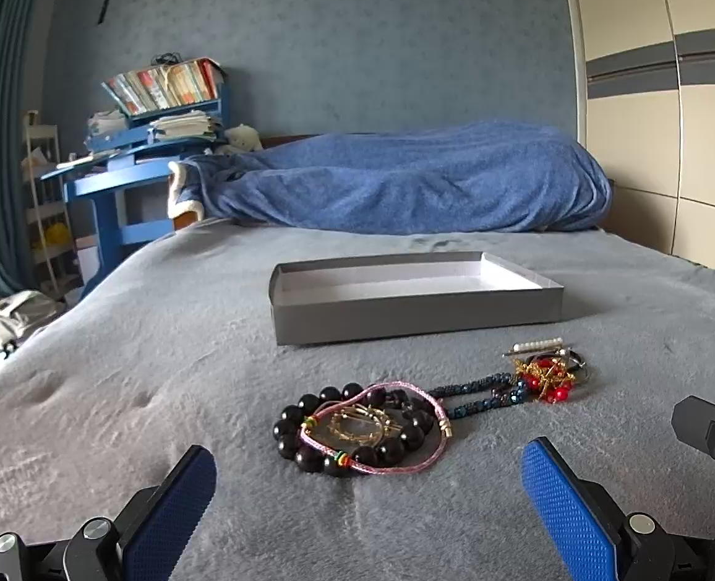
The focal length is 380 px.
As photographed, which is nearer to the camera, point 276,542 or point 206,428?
point 276,542

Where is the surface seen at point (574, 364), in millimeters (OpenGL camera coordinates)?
(180, -57, -274)

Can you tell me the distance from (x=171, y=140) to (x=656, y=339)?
1498 mm

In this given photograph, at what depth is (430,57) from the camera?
167.9 cm

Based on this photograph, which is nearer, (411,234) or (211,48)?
(411,234)

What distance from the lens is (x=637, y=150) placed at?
1.382 meters

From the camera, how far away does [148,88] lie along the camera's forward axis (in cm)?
145.8

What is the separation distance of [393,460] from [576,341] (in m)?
0.239

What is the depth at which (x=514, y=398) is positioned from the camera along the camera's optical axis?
0.748 ft

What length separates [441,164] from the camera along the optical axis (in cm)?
116.8

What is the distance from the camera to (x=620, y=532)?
55mm

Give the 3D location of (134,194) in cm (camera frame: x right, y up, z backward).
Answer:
(-122.5, 56.6, -180.8)

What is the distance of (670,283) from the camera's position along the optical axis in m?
0.521

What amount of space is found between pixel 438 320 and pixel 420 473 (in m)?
0.177

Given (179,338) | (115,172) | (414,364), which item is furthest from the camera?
(115,172)

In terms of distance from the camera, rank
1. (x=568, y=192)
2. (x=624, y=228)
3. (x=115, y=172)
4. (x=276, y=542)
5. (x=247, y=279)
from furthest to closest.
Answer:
(x=624, y=228) > (x=115, y=172) > (x=568, y=192) > (x=247, y=279) > (x=276, y=542)

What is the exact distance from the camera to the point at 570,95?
1756 mm

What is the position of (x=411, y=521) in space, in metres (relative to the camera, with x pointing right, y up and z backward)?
(0.023, -0.099, -0.142)

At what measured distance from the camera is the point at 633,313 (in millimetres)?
384

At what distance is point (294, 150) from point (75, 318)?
1.126 meters

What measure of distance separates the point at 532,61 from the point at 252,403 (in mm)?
2253

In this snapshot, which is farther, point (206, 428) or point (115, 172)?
point (115, 172)

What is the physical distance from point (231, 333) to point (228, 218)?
78.0 cm
